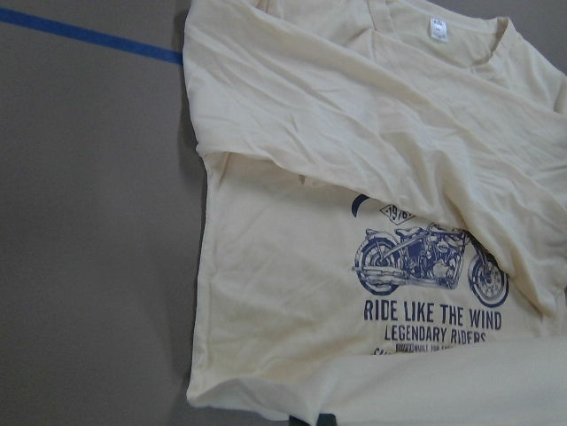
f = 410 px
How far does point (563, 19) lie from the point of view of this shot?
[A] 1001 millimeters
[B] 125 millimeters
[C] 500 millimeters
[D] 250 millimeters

C

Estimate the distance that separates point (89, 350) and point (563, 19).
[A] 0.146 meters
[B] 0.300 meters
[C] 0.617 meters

C

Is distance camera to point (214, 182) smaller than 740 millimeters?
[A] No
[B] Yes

B

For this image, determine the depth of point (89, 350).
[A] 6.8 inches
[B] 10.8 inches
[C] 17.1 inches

B

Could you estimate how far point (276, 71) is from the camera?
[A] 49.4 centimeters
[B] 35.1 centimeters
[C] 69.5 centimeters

B

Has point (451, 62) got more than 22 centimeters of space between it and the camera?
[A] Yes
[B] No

A

